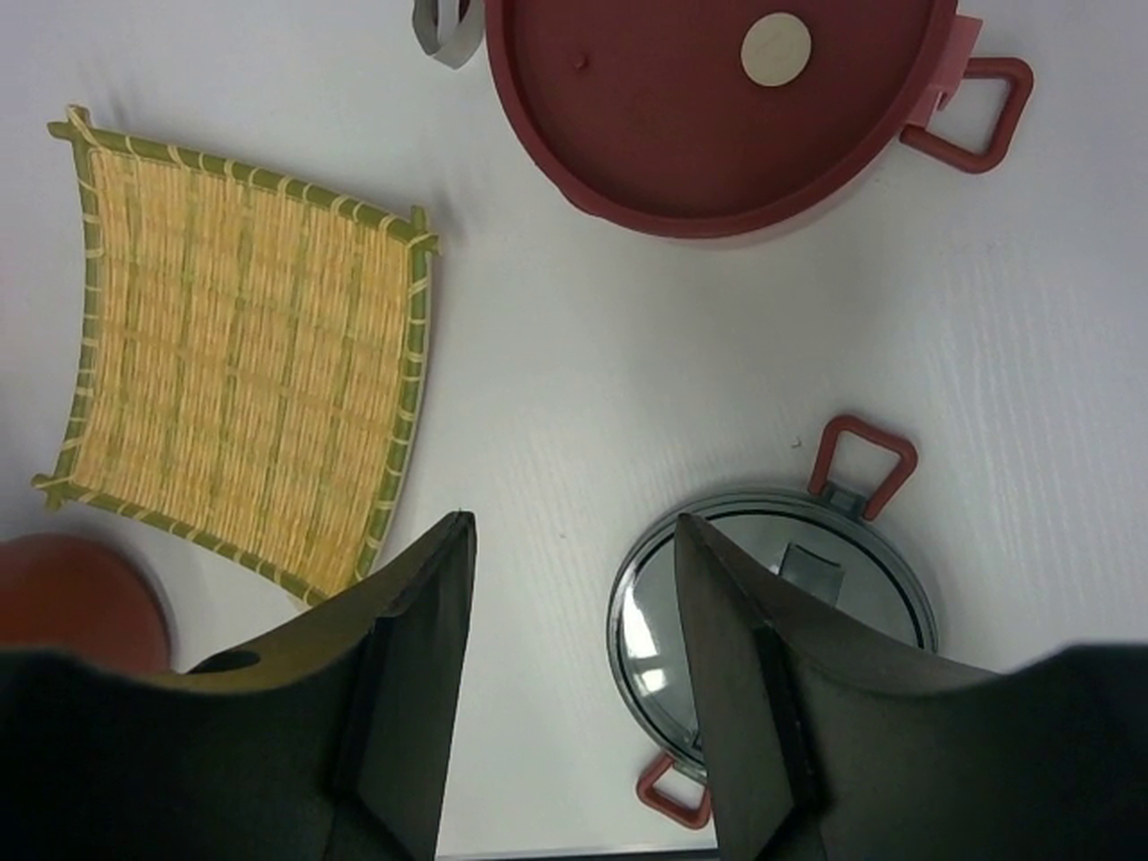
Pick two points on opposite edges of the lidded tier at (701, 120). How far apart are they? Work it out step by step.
True span ≈ 18.2 cm
Opposite edges: (508, 120), (1019, 120)
Span in pixels = 1019 - 508 = 511 px
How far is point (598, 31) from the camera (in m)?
0.231
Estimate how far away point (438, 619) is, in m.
0.112
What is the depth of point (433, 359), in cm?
34.2
